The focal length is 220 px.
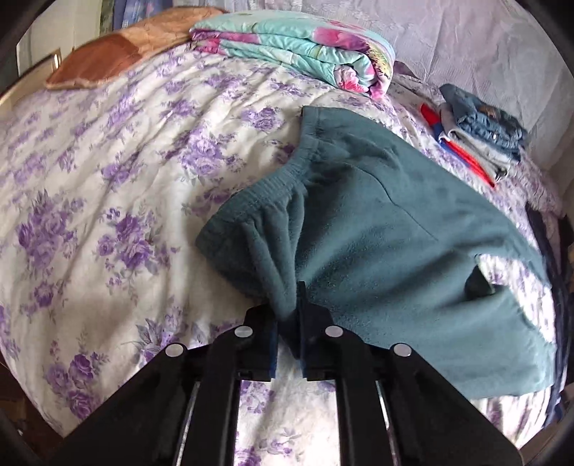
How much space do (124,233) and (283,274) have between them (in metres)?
0.11

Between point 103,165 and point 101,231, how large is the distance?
0.07 metres

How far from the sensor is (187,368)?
0.06m

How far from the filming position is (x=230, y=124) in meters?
0.20

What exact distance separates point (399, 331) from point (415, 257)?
61mm

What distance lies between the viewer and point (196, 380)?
0.205ft

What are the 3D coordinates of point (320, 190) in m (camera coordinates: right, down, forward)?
(0.025, -0.032, 0.157)

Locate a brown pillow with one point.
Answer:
(107, 57)

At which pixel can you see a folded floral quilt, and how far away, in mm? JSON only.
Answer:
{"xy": [295, 50], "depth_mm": 302}

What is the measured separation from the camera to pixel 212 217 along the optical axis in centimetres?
12.4

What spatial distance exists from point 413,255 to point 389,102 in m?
0.37

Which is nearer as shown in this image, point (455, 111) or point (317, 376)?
point (317, 376)

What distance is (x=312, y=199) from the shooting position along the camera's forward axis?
6.01 inches

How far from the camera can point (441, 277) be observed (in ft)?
0.49

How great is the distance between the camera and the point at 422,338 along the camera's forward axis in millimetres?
125

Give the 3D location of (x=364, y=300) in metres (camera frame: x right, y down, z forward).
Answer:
(0.049, 0.040, 0.126)

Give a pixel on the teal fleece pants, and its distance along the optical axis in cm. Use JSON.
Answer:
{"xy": [377, 251], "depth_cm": 14.3}

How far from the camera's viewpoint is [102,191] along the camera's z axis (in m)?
0.13

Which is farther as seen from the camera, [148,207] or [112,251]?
[148,207]

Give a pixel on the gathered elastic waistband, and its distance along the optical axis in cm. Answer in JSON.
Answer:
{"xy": [272, 194], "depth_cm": 13.4}
